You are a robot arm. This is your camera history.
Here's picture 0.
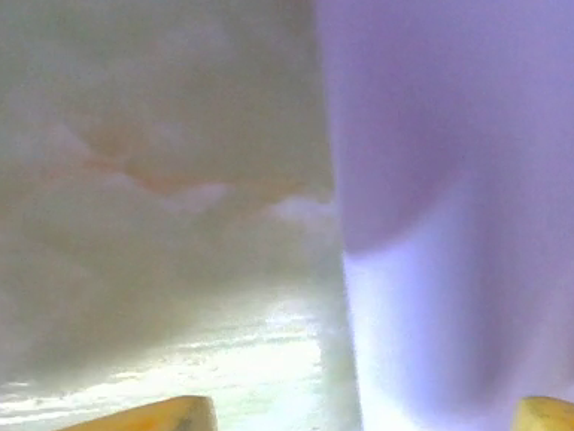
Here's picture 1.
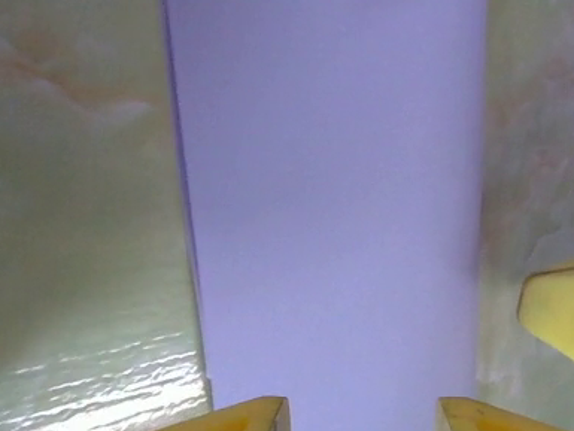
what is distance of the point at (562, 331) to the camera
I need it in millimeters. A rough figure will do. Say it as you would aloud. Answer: one hundred fifty-four millimetres
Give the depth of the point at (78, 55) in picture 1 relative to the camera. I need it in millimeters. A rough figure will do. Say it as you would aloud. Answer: one hundred six millimetres
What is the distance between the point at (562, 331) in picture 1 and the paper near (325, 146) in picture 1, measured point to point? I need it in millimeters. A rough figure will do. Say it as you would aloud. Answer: eighty-three millimetres
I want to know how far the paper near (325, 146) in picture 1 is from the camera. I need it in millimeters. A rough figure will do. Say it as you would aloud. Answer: one hundred forty-four millimetres
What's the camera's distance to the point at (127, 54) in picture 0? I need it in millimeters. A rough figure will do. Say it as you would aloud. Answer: one hundred millimetres
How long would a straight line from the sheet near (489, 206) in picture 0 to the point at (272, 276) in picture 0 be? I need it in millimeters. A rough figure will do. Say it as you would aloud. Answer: forty-eight millimetres
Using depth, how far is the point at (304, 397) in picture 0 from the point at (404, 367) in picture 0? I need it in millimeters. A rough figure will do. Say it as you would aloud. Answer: twenty-three millimetres
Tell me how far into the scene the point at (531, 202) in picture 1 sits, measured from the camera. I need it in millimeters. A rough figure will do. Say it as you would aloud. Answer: two hundred eleven millimetres
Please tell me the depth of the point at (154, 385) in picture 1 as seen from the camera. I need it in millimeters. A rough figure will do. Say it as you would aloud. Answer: one hundred twenty-six millimetres
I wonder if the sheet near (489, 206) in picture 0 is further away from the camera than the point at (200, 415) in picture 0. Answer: yes
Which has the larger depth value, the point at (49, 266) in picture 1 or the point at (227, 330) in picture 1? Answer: the point at (227, 330) in picture 1
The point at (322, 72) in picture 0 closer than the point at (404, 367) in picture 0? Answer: yes
